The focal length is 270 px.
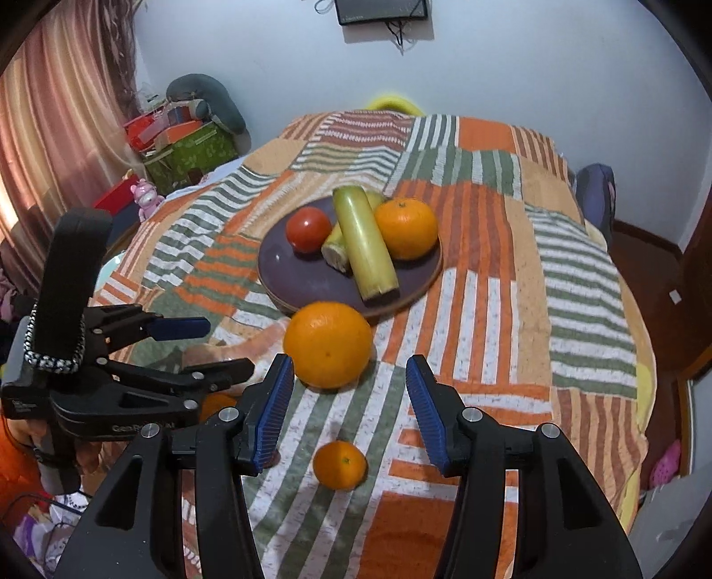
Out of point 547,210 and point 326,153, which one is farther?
point 326,153

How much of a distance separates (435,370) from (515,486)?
0.370 feet

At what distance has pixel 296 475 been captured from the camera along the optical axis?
0.514ft

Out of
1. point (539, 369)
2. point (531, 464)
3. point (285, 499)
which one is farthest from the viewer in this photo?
point (539, 369)

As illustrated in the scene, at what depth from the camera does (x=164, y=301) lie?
26.9 centimetres

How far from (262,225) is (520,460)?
36.6 centimetres

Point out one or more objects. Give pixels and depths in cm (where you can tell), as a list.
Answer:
- orange (406, 226): 24.1 cm
- dark plate (294, 275): 27.7 cm
- curtain (58, 115)
- bedcover (512, 249): 26.4 cm
- toy (147, 199): 77.0 cm
- long green fruit (364, 244): 22.8 cm

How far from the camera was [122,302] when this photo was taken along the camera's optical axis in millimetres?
323

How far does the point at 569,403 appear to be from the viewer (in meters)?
0.154

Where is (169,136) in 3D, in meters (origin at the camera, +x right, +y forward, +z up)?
(-0.945, 1.042, 0.839)

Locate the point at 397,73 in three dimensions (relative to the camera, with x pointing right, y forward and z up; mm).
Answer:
(224, 954, 1023)

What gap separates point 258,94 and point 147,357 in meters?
1.566

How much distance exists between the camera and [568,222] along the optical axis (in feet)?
0.984

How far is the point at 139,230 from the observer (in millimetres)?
394

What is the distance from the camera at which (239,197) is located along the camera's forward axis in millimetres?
421

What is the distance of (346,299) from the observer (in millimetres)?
251

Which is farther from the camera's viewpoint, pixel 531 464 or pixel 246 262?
pixel 246 262

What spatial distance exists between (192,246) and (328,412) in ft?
0.948
